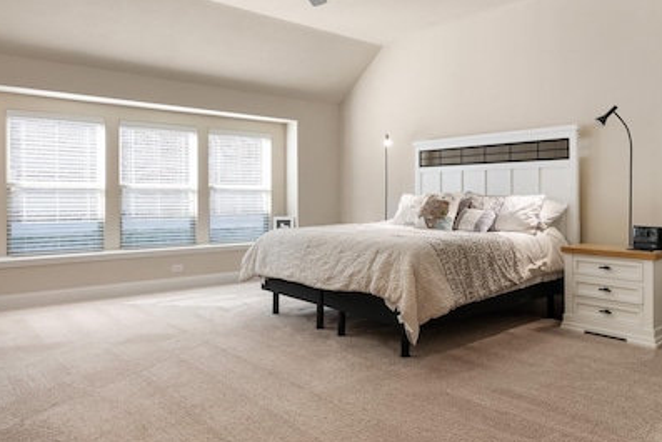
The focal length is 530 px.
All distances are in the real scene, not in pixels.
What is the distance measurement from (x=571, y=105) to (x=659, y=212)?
126cm

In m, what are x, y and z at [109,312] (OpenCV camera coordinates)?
(-2.05, 0.85, 5.32)

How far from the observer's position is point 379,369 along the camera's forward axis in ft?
11.1

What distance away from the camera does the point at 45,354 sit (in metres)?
3.98

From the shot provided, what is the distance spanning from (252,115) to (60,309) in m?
3.08

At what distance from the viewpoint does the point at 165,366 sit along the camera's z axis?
361cm

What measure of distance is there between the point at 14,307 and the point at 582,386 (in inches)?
207

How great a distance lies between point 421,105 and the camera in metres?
6.31

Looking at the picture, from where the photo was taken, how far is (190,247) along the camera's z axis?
22.2 feet

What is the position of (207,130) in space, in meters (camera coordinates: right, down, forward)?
(-1.56, -1.17, 7.02)

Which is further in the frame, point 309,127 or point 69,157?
point 309,127

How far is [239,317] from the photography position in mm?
4898

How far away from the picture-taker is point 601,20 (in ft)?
14.5

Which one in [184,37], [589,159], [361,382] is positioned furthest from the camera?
[184,37]

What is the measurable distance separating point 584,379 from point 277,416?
1782mm

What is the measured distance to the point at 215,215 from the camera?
7.21 meters

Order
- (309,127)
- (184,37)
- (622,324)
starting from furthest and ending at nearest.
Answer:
(309,127), (184,37), (622,324)

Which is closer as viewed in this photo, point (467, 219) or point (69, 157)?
point (467, 219)

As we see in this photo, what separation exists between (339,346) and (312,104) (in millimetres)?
4376

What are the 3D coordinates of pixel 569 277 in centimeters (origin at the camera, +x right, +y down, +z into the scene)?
(195, 46, 417)

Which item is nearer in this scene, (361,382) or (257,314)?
(361,382)

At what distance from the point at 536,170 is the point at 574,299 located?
1395 millimetres

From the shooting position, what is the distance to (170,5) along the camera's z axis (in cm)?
522
